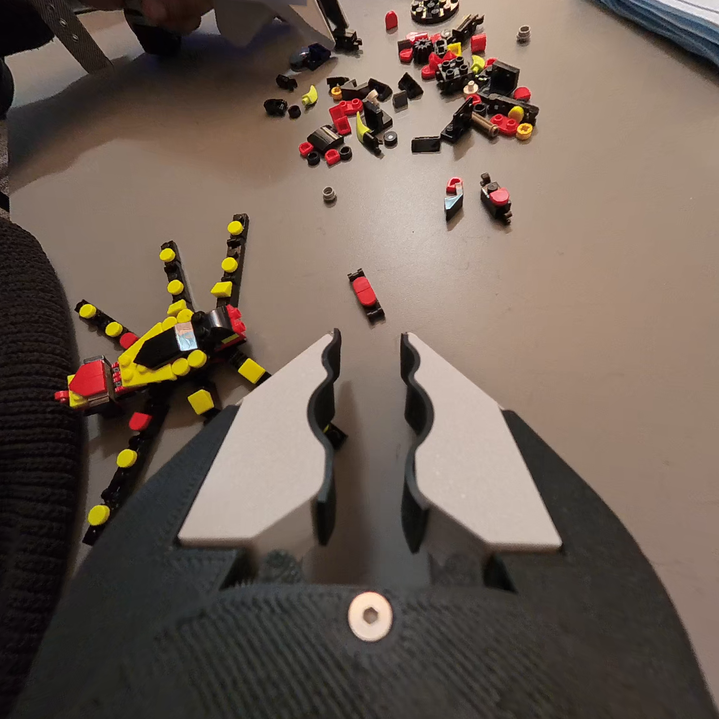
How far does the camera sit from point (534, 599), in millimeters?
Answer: Roughly 54 mm.
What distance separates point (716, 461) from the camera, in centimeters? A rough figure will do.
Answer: Looks like 12 cm.
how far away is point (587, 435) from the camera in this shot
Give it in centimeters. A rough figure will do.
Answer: Roughly 14 cm.
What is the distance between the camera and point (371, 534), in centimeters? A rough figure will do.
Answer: I'd estimate 14 cm.
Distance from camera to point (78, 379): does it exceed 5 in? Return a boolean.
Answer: true
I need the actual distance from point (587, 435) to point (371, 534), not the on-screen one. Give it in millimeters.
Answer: Close to 93 mm.
